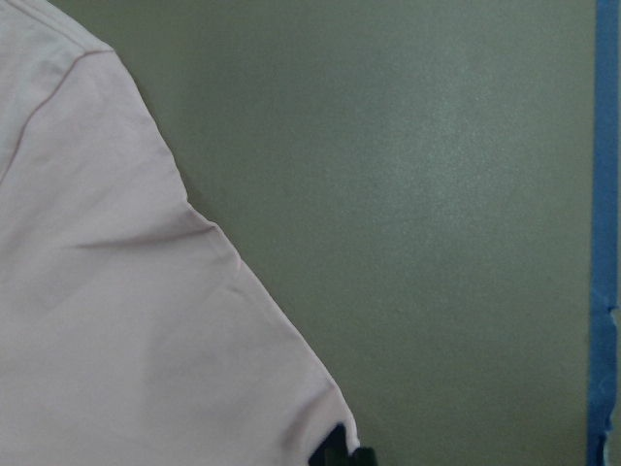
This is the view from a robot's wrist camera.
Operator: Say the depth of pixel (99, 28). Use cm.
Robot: 21.9 centimetres
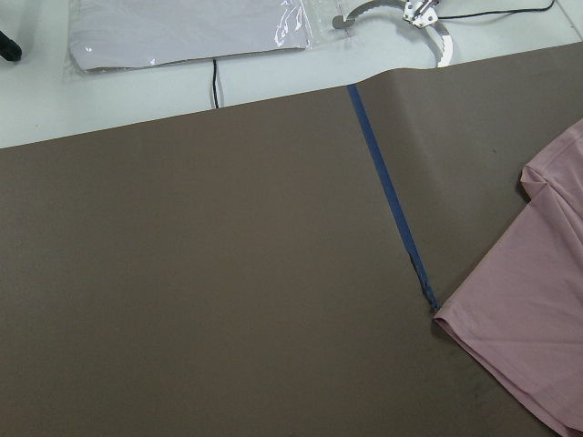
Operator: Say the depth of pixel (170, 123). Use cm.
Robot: 44.4 centimetres
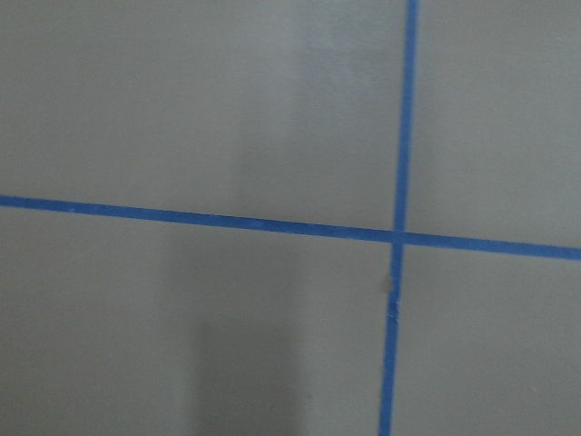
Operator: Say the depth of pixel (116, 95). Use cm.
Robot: 37.5 centimetres
